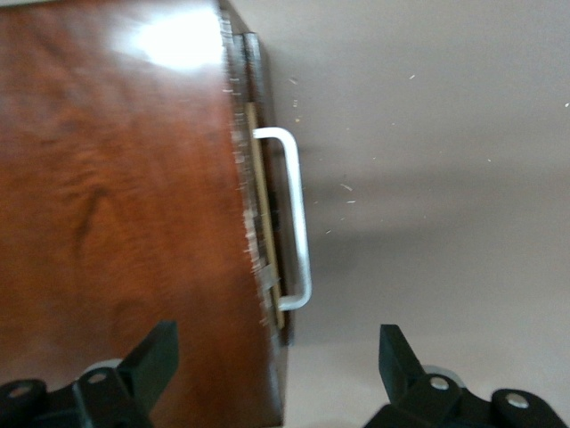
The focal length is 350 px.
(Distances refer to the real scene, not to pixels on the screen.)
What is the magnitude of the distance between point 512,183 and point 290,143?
316 millimetres

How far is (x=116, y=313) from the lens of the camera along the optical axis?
26.9 centimetres

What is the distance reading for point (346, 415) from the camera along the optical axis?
1.840ft

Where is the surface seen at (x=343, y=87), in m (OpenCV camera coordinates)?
(0.066, -0.154, 0.407)

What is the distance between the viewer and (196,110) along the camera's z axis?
0.219 m

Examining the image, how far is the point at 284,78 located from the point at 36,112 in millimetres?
262

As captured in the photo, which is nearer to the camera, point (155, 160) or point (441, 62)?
point (155, 160)

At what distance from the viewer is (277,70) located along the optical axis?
403 mm

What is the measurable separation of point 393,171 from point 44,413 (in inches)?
16.14

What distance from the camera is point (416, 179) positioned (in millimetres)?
439

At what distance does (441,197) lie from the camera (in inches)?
17.50

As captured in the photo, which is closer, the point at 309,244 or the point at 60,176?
the point at 60,176

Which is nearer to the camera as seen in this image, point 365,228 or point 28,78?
point 28,78

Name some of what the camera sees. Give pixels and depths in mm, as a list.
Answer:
- cabinet [115, 206]: 240 mm

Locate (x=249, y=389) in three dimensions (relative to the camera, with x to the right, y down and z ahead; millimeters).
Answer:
(-32, 144, 290)

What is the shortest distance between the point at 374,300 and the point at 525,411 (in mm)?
416

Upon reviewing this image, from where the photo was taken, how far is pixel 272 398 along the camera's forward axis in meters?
0.292

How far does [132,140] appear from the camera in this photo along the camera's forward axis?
22.6 cm
